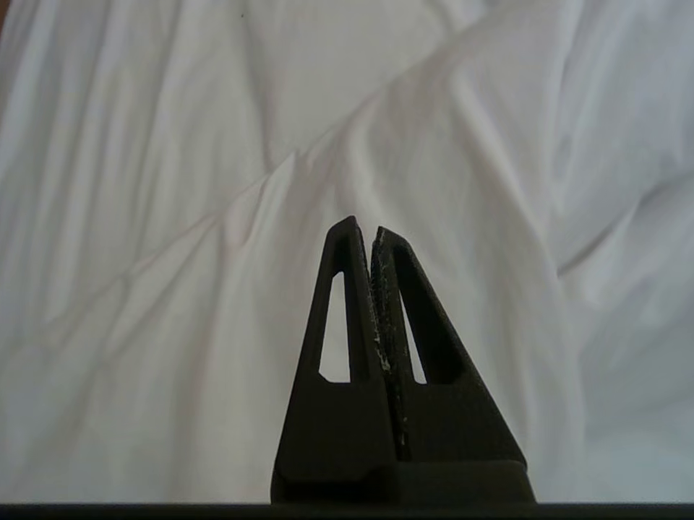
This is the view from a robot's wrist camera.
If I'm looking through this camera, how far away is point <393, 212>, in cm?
26.4 cm

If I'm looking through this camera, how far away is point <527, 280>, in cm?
22.6 cm

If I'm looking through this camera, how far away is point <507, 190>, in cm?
23.9 cm

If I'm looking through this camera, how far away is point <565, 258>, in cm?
27.8 cm

